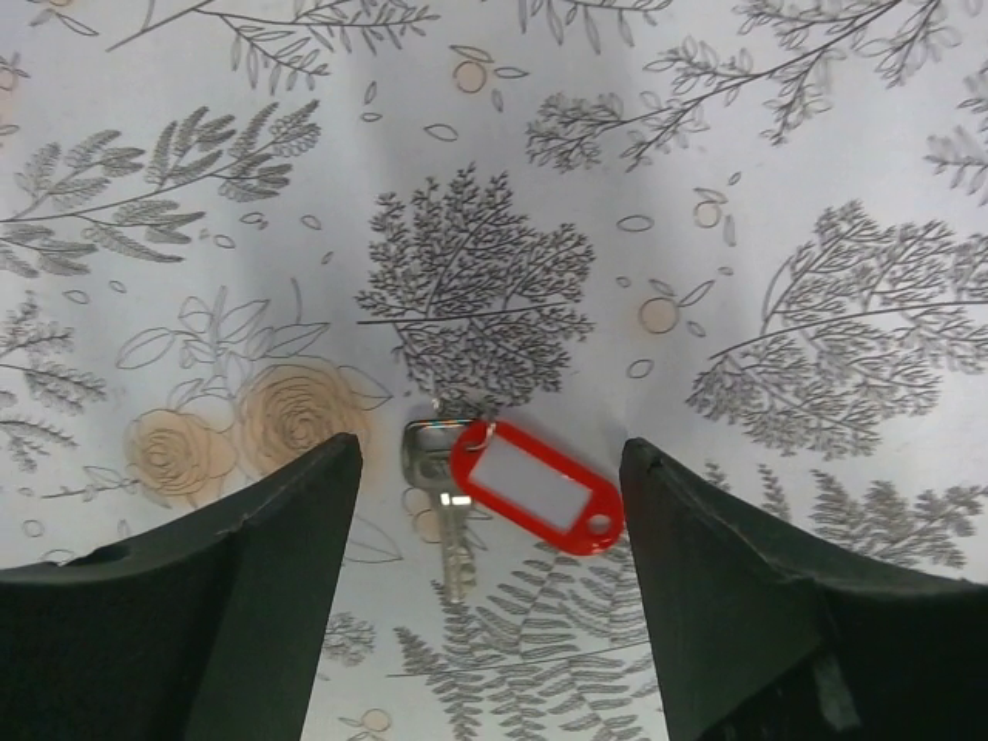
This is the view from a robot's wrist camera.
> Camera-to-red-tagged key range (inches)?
It's 6.2in away.
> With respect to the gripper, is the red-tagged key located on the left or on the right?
Right, no doubt.
